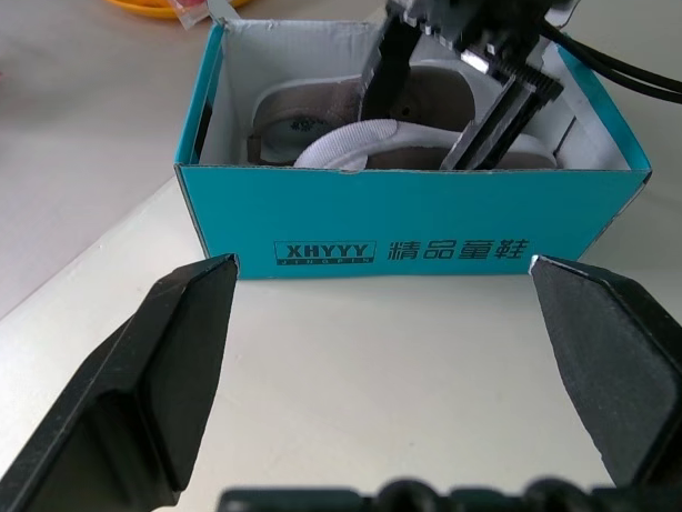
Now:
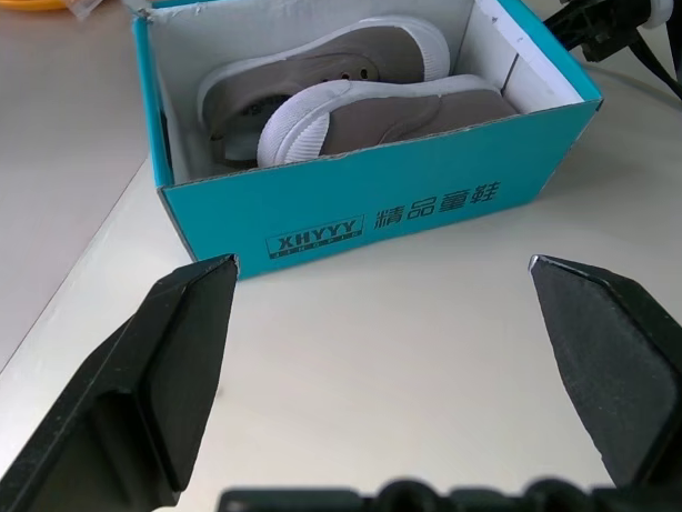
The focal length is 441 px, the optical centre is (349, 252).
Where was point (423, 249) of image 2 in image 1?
[435, 293]
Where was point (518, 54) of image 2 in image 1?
[575, 117]
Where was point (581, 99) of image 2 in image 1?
[628, 167]
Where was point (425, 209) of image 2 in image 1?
[444, 251]
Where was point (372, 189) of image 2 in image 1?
[387, 215]
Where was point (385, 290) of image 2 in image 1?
[384, 324]
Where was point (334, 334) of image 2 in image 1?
[319, 355]
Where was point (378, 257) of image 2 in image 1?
[386, 289]
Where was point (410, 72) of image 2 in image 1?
[455, 118]
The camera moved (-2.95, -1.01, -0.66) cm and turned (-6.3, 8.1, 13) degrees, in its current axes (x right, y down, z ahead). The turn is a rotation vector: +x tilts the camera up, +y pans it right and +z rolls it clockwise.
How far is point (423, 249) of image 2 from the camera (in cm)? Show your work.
Same point in image 1: (435, 293)
Lens distortion: small
Without the rotation = (435, 293) rotated by (6.3, -8.1, -13) degrees = (373, 231)
Parallax in x = 373 − 423 = -50 px
Pixels from centre = 373 − 349 = 24 px
Depth = (focal length × move right − pixels from centre × move ahead) / parallax = (441 × (-2.95) − 24 × (-0.66)) / (-50) = (-1300.95 − (-15.84)) / (-50) = -1285.11 / (-50) = 25.7 cm
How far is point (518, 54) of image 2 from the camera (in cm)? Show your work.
Same point in image 1: (575, 117)
Lens distortion: small
Without the rotation = (575, 117) rotated by (6.3, -8.1, -13) degrees = (470, 31)
Parallax in x = 470 − 518 = -48 px
Pixels from centre = 470 − 349 = 121 px
Depth = (focal length × move right − pixels from centre × move ahead) / parallax = (441 × (-2.95) − 121 × (-0.66)) / (-48) = (-1300.95 − (-79.86)) / (-48) = -1221.09 / (-48) = 25.4 cm
